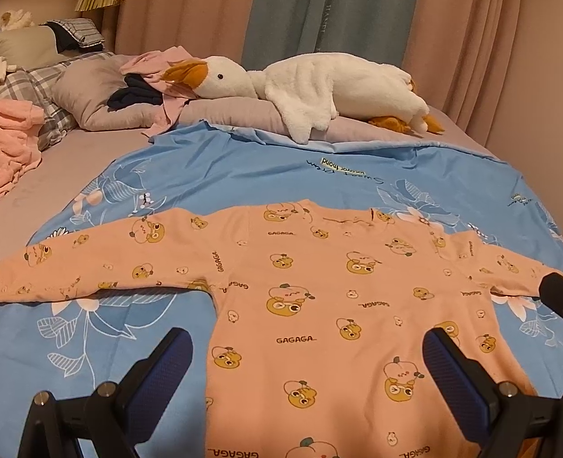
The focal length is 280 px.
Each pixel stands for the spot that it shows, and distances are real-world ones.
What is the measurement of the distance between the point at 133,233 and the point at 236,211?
0.146 metres

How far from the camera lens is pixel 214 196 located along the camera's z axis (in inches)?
16.15

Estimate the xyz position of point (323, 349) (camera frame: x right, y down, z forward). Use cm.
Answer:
(3.6, 10.5, 22.1)

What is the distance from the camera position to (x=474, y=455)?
12.6 centimetres

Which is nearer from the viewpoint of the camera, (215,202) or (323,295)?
(323,295)

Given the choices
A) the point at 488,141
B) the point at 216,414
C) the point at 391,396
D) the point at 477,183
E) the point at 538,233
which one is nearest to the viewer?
the point at 216,414

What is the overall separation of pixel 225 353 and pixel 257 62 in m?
1.416

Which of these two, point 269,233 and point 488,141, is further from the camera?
point 488,141

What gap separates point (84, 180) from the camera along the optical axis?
0.431m

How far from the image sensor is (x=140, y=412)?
63 mm

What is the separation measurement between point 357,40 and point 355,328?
4.592 feet

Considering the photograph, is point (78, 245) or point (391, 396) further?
point (78, 245)

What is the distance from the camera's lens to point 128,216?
351 millimetres

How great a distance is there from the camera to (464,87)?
115.3 cm

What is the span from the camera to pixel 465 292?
29.5 centimetres

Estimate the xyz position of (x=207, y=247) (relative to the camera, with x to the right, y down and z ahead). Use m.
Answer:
(-0.087, 0.020, 0.314)

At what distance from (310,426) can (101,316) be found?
217 mm

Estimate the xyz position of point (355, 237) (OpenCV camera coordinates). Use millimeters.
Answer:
(102, 11, 372)

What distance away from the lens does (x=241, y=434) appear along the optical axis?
15.1 cm

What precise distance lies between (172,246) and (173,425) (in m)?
0.204

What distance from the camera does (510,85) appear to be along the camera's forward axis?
106.8 centimetres

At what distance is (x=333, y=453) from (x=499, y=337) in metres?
0.243

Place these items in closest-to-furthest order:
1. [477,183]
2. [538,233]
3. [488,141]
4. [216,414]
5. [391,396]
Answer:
[216,414] < [391,396] < [538,233] < [477,183] < [488,141]
